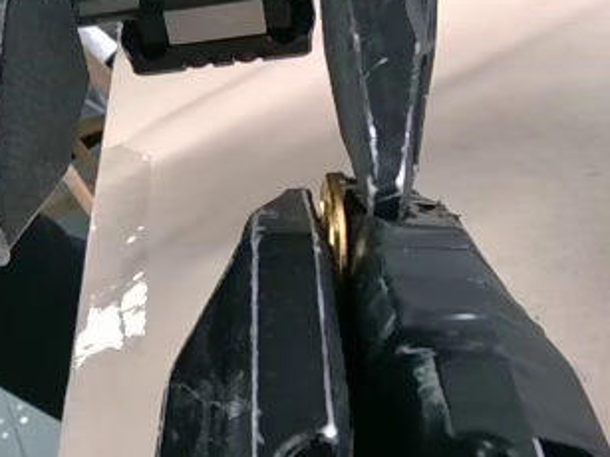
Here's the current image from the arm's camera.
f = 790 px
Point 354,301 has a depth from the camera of 8 centimeters.
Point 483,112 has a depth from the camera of 29 centimeters.
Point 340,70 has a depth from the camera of 10 centimeters.
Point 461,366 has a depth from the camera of 6 centimeters.
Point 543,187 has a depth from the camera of 25 centimeters.
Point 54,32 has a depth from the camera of 12 centimeters.
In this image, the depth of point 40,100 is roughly 11 centimeters.
